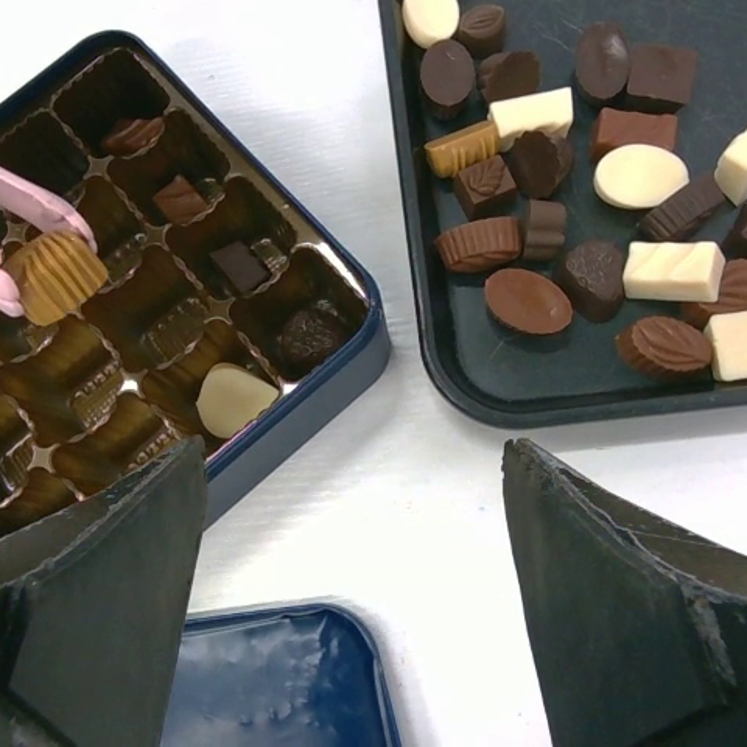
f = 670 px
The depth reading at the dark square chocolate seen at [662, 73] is 296 mm.
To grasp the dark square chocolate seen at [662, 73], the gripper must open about 28 mm.
